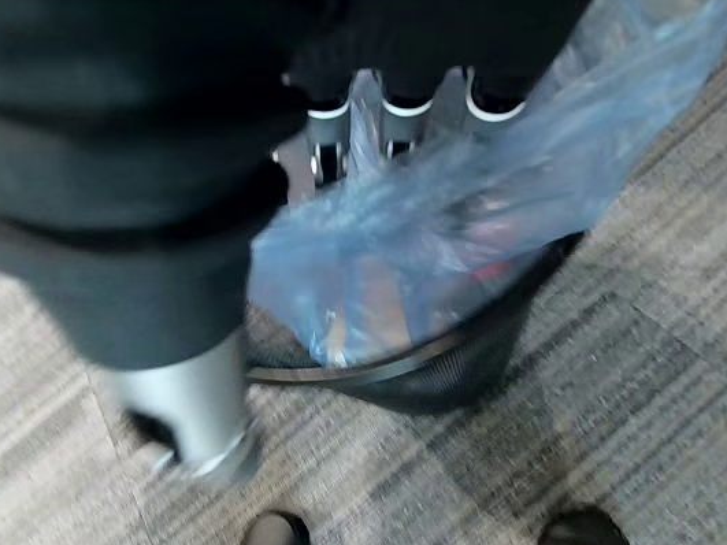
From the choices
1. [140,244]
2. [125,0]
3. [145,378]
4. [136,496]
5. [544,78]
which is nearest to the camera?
[125,0]

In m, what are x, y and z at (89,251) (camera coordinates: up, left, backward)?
(0.004, 0.045, -0.066)

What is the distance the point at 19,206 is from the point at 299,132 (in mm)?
47

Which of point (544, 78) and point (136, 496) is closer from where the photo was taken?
point (544, 78)

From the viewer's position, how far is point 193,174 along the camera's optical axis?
0.209 ft

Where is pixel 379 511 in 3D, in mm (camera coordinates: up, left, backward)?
(-237, -16, -422)

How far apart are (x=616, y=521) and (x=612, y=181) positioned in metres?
0.341

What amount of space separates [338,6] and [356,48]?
11 millimetres

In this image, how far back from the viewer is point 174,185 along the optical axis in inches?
2.49

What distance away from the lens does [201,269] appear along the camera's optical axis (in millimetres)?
76

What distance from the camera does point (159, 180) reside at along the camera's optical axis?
61 millimetres

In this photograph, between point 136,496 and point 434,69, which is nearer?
point 434,69

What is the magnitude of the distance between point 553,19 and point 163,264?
0.284ft

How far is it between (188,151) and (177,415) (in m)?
0.071

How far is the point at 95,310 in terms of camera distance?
0.245 feet

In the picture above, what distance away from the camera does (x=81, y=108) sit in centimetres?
5.3

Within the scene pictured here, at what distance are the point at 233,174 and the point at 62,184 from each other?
0.025m

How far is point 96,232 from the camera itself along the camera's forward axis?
6.5 cm

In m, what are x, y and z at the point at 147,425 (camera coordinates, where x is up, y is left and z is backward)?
(-0.039, 0.055, -0.104)

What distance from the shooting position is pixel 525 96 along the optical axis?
0.142 metres

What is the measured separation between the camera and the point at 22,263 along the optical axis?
0.066 metres

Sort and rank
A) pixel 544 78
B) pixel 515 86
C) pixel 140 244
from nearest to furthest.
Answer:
1. pixel 140 244
2. pixel 515 86
3. pixel 544 78

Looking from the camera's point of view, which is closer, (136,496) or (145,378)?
(145,378)
